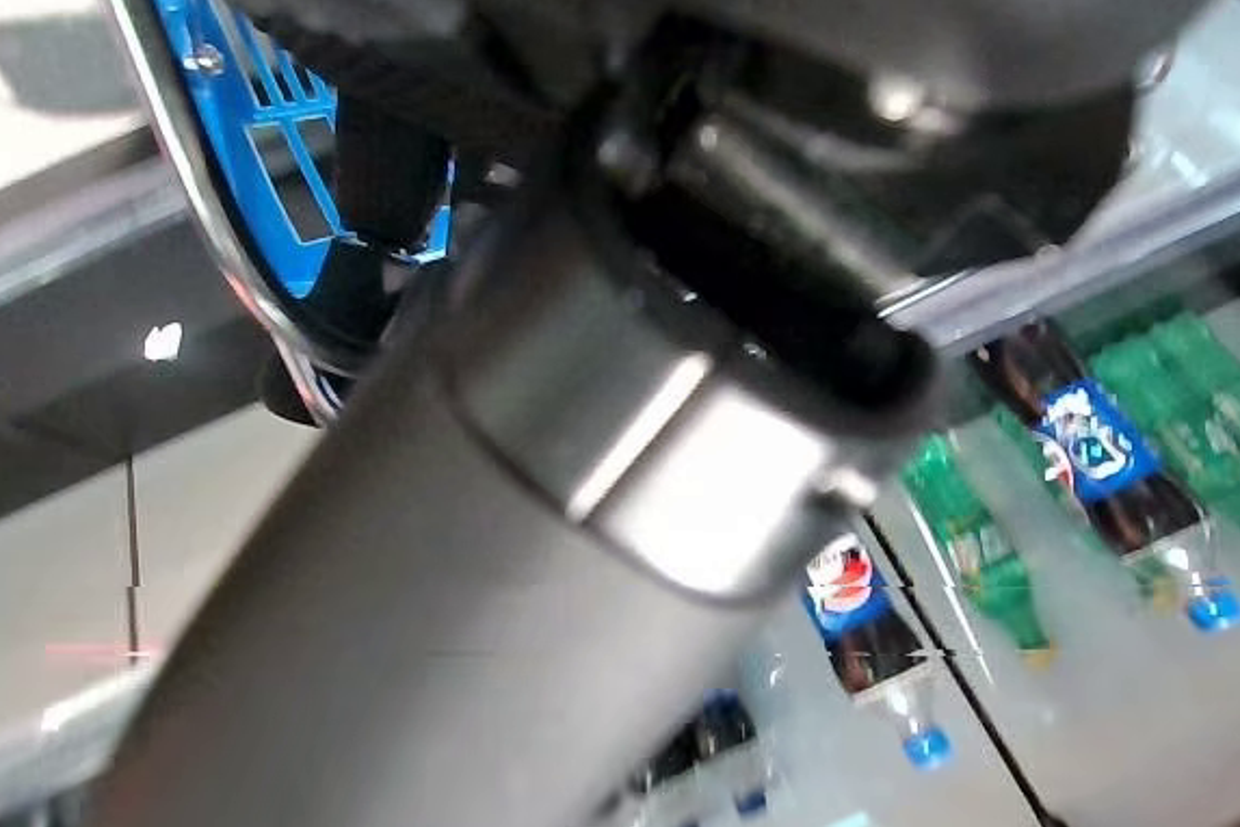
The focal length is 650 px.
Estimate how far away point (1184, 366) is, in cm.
62.0
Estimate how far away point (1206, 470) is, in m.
0.584
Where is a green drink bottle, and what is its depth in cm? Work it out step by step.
Position in the image: (983, 555)
Edges: (955, 570), (1006, 537)
Size in the image = √((1006 - 955)² + (570 - 537)²) = 61 px
Actual size ≈ 5.6 cm
Distance = focal length · actual size / size in the image = 650 · 5.6 / 61 = 59.7 cm
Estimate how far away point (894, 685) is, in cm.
42.8
